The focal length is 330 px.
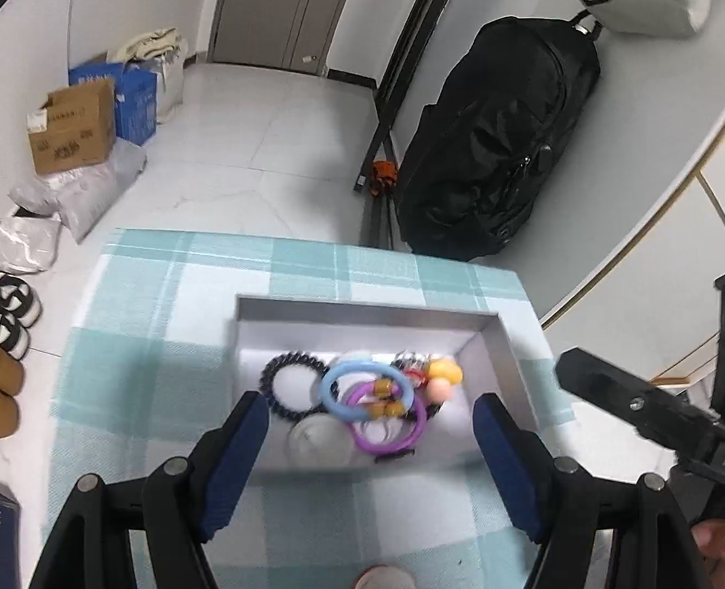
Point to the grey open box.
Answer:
[370, 320]

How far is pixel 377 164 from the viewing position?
112.4 centimetres

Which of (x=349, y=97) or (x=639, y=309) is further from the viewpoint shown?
(x=349, y=97)

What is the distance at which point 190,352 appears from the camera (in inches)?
8.17

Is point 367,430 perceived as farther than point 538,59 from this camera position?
No

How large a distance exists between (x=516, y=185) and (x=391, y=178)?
0.747 m

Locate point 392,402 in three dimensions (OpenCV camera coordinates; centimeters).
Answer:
(1.8, 6.5, 19.5)

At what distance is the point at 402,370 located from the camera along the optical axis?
0.763 feet

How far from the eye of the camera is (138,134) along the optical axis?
0.909 meters

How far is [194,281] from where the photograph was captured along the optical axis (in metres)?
0.243

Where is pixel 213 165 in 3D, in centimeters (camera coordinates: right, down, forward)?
(-51.7, -45.5, 101.9)

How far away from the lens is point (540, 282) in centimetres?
44.8

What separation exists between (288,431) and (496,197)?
39.9 cm

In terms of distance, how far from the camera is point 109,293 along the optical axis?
8.18 inches

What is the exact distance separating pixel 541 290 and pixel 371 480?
38.4cm

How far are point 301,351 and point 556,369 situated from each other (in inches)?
6.49

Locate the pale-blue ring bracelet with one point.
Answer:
[367,391]

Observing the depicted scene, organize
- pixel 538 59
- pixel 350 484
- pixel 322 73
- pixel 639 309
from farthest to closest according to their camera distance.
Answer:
1. pixel 322 73
2. pixel 639 309
3. pixel 538 59
4. pixel 350 484

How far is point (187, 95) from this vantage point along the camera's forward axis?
1.327 m
